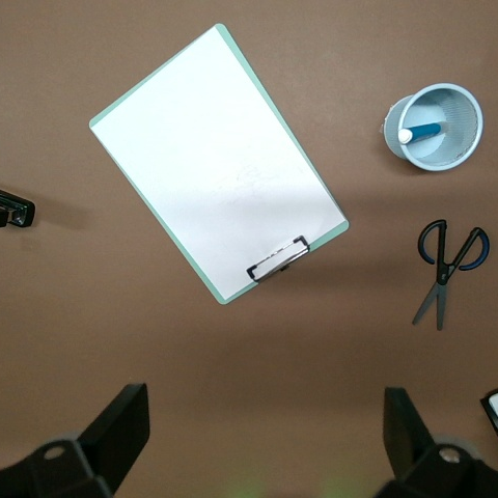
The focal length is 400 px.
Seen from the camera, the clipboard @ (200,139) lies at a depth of 20.9 inches.
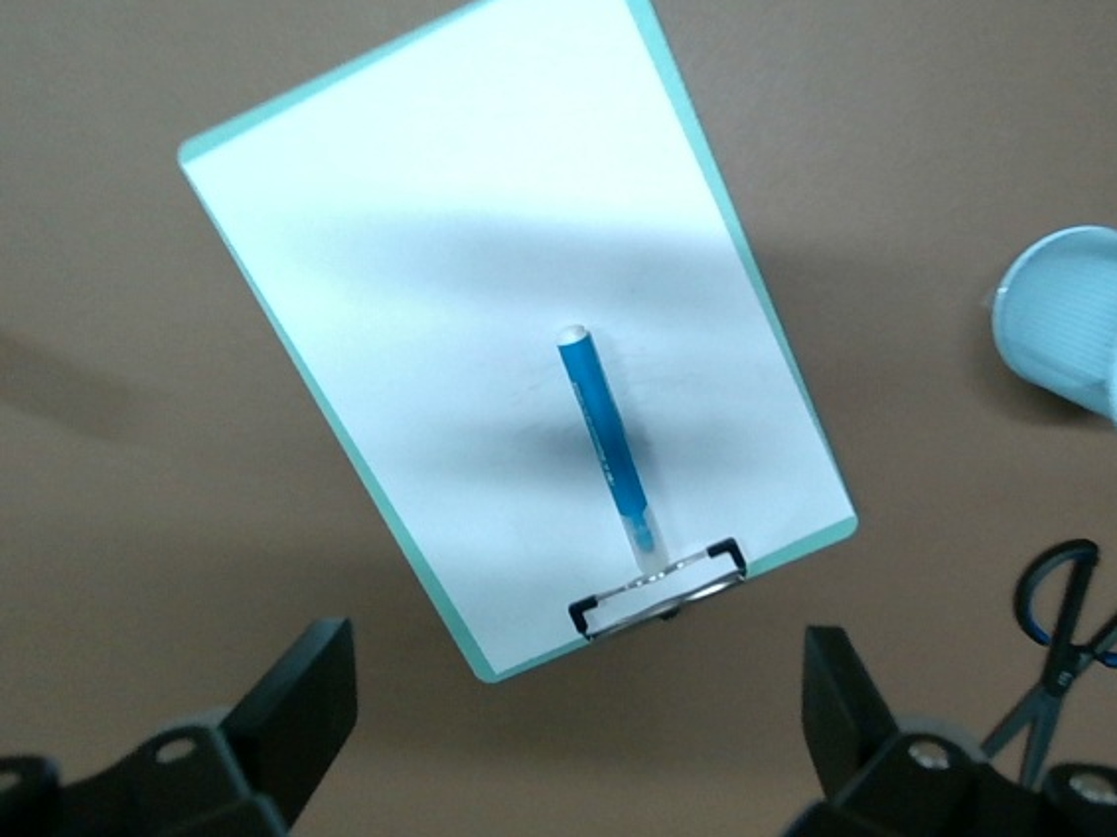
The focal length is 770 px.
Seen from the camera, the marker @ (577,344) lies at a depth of 14.1 inches.
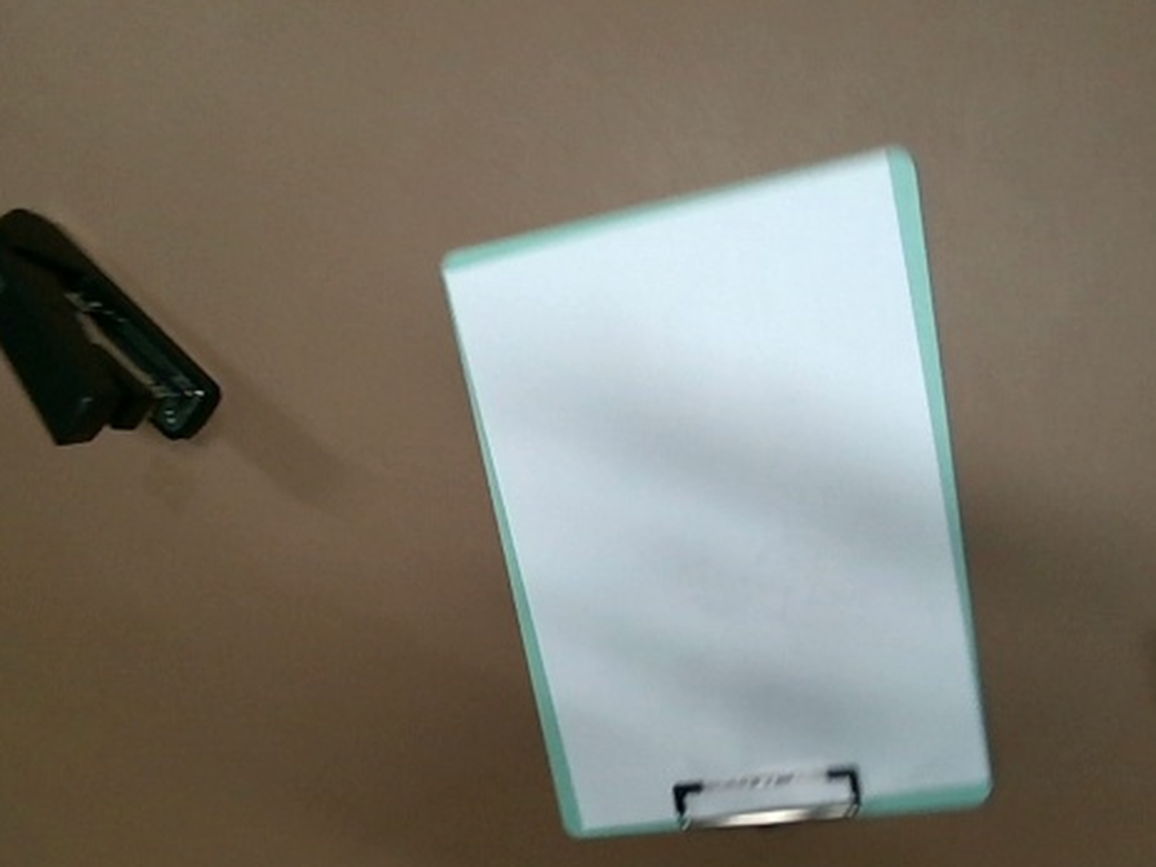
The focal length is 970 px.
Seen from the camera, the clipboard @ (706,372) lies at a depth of 17.9 inches.
